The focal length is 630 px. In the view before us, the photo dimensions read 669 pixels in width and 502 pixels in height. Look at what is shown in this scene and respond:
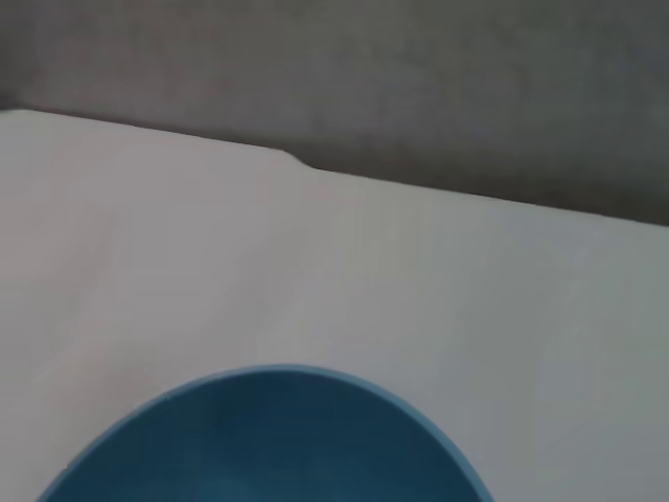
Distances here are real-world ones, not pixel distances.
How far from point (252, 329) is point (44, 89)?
481 millimetres

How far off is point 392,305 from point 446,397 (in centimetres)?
8.4

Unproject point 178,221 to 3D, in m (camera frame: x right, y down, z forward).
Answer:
(-0.136, -0.026, 0.527)

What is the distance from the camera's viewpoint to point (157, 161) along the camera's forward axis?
2.022 feet

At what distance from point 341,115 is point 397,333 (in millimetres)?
255

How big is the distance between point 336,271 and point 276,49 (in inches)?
9.17

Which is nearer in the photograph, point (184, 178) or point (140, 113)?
point (184, 178)

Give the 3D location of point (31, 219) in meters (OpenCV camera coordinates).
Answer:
(-0.265, -0.029, 0.548)

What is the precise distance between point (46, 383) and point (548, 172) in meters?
0.402

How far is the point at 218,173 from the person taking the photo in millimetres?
588

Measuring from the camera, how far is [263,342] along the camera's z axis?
0.405m

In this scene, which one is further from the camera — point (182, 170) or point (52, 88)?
point (52, 88)

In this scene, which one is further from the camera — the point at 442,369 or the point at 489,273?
the point at 489,273

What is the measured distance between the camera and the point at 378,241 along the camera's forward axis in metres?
0.483

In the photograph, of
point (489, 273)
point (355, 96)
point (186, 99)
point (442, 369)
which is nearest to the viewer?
point (442, 369)

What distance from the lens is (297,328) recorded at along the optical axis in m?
0.412

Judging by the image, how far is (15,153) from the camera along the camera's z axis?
0.654m

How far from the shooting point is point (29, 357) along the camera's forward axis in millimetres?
412

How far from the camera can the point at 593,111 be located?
0.482m

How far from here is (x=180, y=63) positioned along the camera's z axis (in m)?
0.628

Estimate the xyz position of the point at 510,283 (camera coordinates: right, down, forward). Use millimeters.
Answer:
(115, 21, 431)

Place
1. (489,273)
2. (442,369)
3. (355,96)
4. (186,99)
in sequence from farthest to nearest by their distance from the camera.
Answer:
(186,99), (355,96), (489,273), (442,369)

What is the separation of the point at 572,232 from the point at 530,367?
5.64 inches
